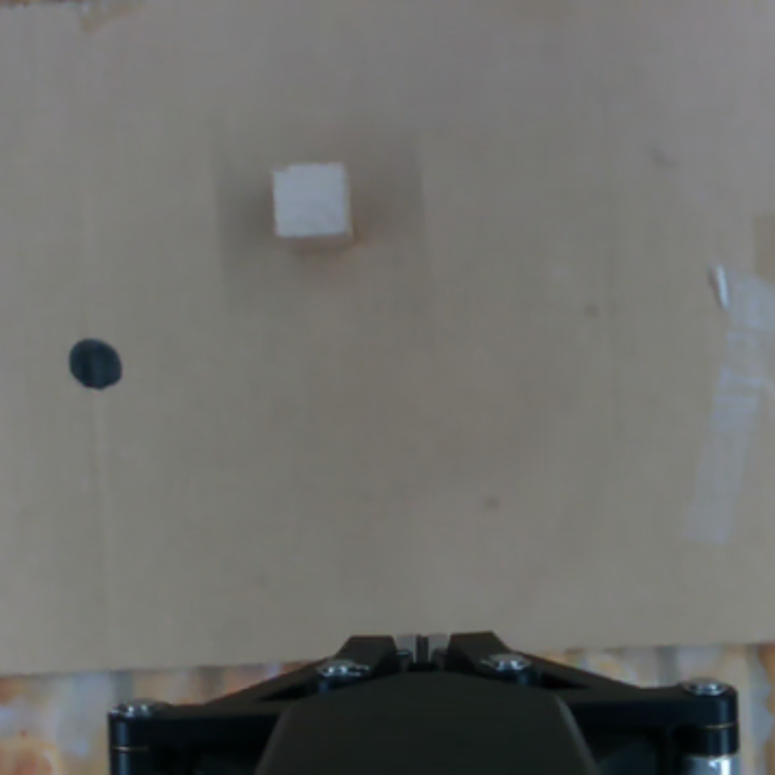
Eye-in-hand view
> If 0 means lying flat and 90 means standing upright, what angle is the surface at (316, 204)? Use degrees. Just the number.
2
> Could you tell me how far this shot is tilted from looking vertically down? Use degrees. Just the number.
2
